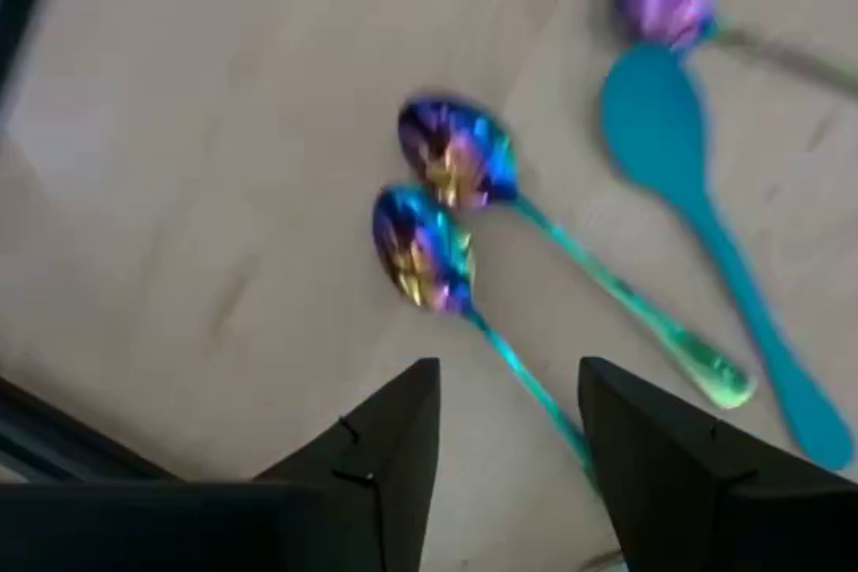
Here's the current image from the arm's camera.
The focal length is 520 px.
How far should I advance the hand so its fingertips are level with the teal spoon at <695, 175>?
Answer: approximately 9.7 cm
Distance and direction, both horizontal and vertical, from the gripper's aim to the teal spoon at <695, 175>?
Answer: 7.7 cm to the right; 2.8 cm up
